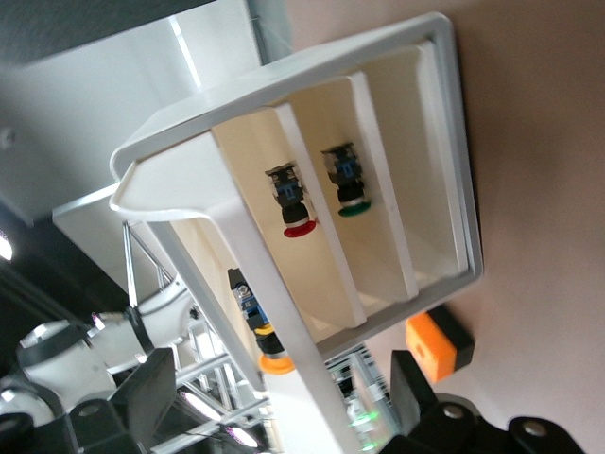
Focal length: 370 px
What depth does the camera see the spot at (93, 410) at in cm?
Depth: 11 cm.

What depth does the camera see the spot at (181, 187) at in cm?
Depth: 18 cm.

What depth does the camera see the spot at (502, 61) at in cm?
Depth: 28 cm.

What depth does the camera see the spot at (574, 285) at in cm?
Depth: 30 cm.

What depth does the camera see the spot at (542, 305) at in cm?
Depth: 35 cm.

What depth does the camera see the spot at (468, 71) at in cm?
Depth: 31 cm.

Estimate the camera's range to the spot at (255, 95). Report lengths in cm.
About 27 cm from the camera.

